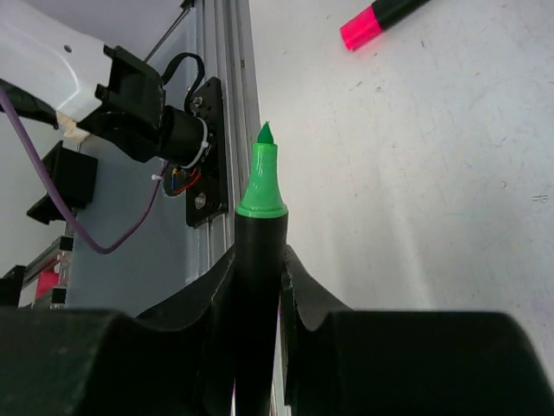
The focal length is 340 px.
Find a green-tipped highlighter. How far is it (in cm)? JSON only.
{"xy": [262, 212], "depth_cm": 10.7}
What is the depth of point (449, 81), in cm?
23.6
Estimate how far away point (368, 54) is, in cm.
29.2
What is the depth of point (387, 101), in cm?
26.8
